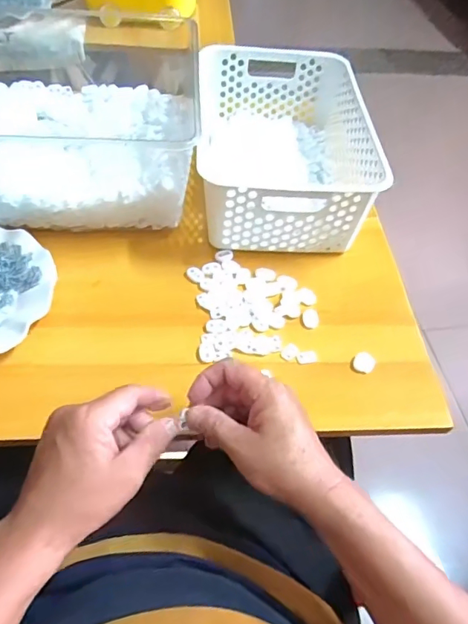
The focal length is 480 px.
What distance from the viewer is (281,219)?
53.5 centimetres

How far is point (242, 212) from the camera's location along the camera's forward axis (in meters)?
0.528

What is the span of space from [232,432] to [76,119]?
1.735 feet

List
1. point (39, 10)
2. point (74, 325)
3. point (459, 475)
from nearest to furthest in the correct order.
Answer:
point (74, 325), point (39, 10), point (459, 475)

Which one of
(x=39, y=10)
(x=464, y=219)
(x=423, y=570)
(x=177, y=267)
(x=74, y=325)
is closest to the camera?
(x=423, y=570)

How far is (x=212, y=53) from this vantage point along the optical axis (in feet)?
2.218

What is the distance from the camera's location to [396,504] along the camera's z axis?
45.65 inches

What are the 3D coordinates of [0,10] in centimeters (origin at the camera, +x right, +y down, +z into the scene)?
(-43.2, -55.8, 89.7)

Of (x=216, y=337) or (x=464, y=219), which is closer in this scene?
(x=216, y=337)

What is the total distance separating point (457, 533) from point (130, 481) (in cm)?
95.9

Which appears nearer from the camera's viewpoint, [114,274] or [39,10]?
[114,274]

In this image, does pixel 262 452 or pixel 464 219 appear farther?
pixel 464 219

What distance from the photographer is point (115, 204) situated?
0.540 metres

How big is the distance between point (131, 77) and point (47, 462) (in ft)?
3.502

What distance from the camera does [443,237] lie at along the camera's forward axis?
1.845 metres

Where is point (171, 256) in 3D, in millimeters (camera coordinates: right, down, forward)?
(-74, -66, 574)

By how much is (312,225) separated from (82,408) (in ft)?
1.083

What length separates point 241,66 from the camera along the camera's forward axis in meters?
0.690

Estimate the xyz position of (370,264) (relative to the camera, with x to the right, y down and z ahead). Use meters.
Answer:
(0.169, -0.060, 0.603)

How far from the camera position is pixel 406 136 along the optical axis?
189.9cm

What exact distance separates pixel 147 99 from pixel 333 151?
0.277m

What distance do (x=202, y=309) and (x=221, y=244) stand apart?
9.2 cm

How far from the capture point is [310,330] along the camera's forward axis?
0.523m
